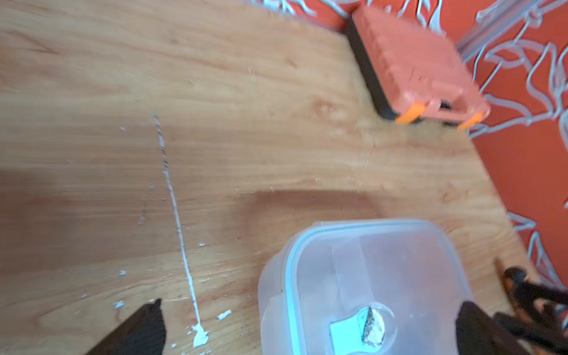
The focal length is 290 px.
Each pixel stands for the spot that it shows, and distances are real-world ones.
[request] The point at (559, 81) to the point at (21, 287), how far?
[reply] 74.7 centimetres.
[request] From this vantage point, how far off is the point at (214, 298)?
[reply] 23.8 centimetres.
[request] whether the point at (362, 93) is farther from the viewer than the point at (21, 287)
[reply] Yes.
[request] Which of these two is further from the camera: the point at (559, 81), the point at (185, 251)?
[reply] The point at (559, 81).
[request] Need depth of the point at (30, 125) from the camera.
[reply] 22.5 centimetres.
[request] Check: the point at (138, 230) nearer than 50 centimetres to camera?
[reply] Yes.
